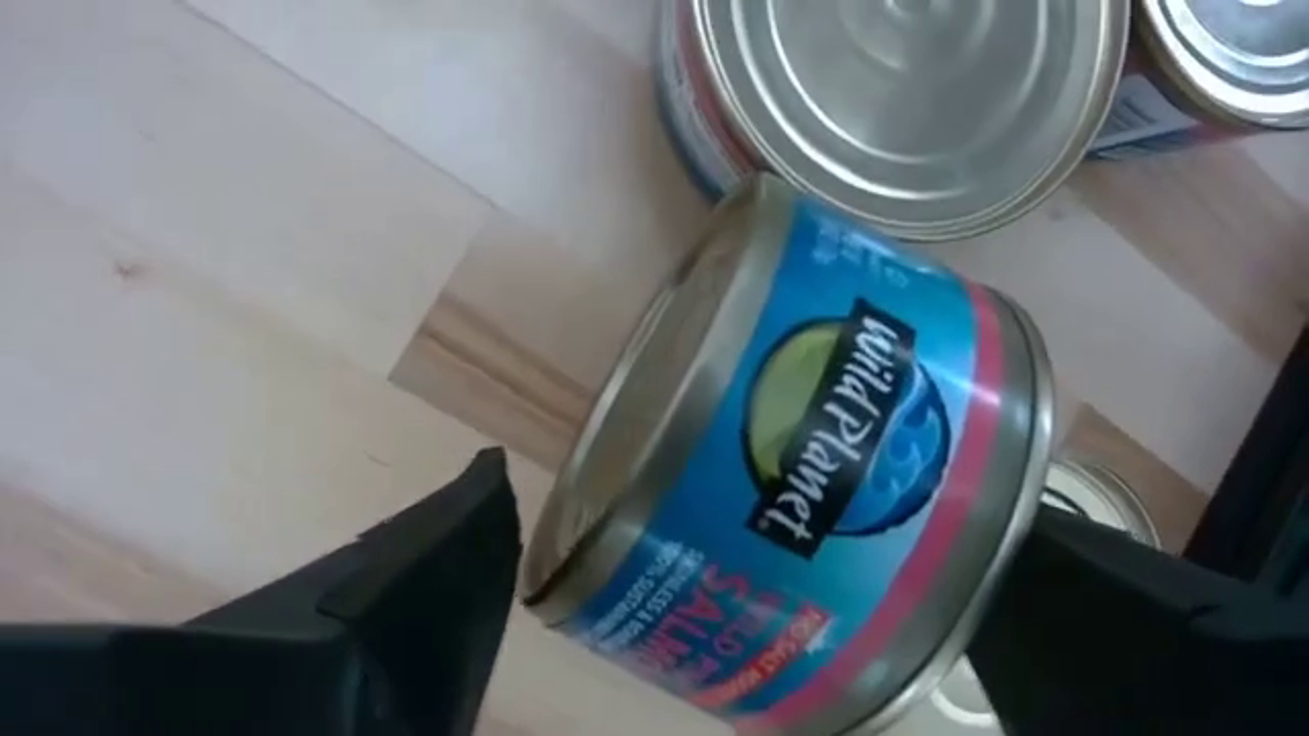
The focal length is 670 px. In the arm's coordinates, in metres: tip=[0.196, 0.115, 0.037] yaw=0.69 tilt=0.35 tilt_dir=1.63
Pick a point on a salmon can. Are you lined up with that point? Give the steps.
Salmon can: pixel (1215, 70)
Spot straight below the gripper: (664, 438)
Gap right in the image ≈ 0.103 m
Gap up in the image ≈ 0.077 m
Image right, in the arm's axes = (cos(yaw), sin(yaw)) = (cos(0.69), sin(0.69)) = (0.771, 0.637)
Image up, in the arm's axes = (-sin(yaw), cos(yaw)) = (-0.637, 0.771)
Move = gap right · image right + gap up · image up = 0.103 · (0.771, 0.637) + 0.077 · (-0.637, 0.771) = (0.030, 0.125) m
Goal = tip + move = (0.196, 0.115) + (0.030, 0.125) = (0.226, 0.240) m
Length of the move = √(0.030² + 0.125²) = 0.129 m
Lined up (within 0.02 m)? 0.129 ≥ 0.02, so no
